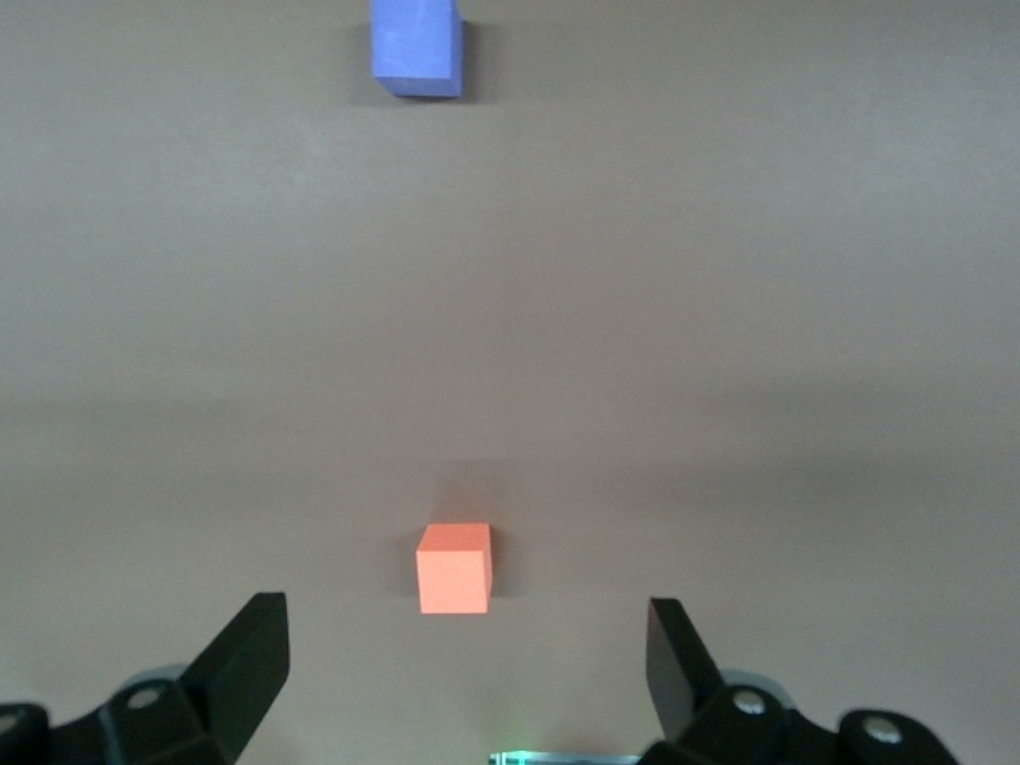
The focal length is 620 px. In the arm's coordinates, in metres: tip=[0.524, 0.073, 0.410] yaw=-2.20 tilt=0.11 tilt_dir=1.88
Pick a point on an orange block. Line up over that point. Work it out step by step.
Orange block: pixel (455, 550)
Where the gripper would land: (525, 361)
Gap right in the picture ≈ -0.063 m
Gap up in the picture ≈ -0.163 m
Picture right, in the arm's axes = (cos(yaw), sin(yaw)) = (cos(-2.20), sin(-2.20)) = (-0.589, -0.808)
Picture up, in the arm's axes = (-sin(yaw), cos(yaw)) = (0.808, -0.589)
Move = gap right × picture right + gap up × picture up = -0.063 × (-0.589, -0.808) + (-0.163) × (0.808, -0.589) = (-0.095, 0.147) m
Target = tip + move = (0.524, 0.073) + (-0.095, 0.147) = (0.429, 0.220) m
Length of the move = √((-0.095)² + 0.147²) = 0.175 m
Lined up to begin with (within 0.02 m)? 0.175 ≥ 0.02, so no
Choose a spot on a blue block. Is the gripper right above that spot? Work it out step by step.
Blue block: pixel (416, 32)
Where the gripper would land: (525, 361)
Gap right in the picture ≈ -0.076 m
Gap up in the picture ≈ 0.255 m
Picture right, in the arm's axes = (cos(yaw), sin(yaw)) = (cos(-2.20), sin(-2.20)) = (-0.589, -0.808)
Picture up, in the arm's axes = (-sin(yaw), cos(yaw)) = (0.808, -0.589)
Move = gap right × picture right + gap up × picture up = -0.076 × (-0.589, -0.808) + 0.255 × (0.808, -0.589) = (0.251, -0.089) m
Target = tip + move = (0.524, 0.073) + (0.251, -0.089) = (0.775, -0.016) m
Length of the move = √(0.251² + (-0.089)²) = 0.266 m
Lined up (within 0.02 m)? 0.266 ≥ 0.02, so no
